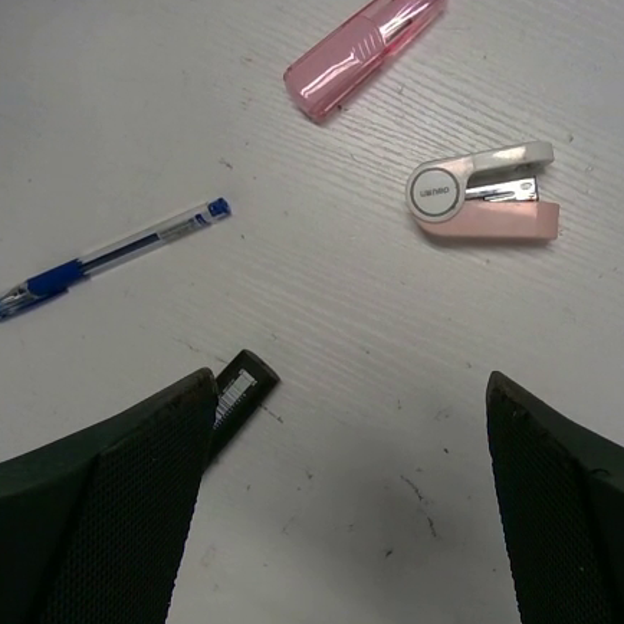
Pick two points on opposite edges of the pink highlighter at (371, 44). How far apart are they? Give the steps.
Physical span ≈ 2.4 cm
Opposite edges: (349, 19), (384, 59)
Span in pixels = √((384 - 349)² + (59 - 19)²) = 53 px
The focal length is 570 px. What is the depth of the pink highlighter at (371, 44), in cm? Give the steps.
Depth = focal length · physical span / span in pixels = 570 · 2.4 / 53 = 25.8 cm
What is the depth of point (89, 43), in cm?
28.4
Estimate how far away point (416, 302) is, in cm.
27.1
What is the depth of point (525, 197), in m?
0.243
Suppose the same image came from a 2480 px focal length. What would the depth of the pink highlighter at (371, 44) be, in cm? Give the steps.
Depth = focal length · physical span / span in pixels = 2480 · 2.4 / 53 = 112.3 cm
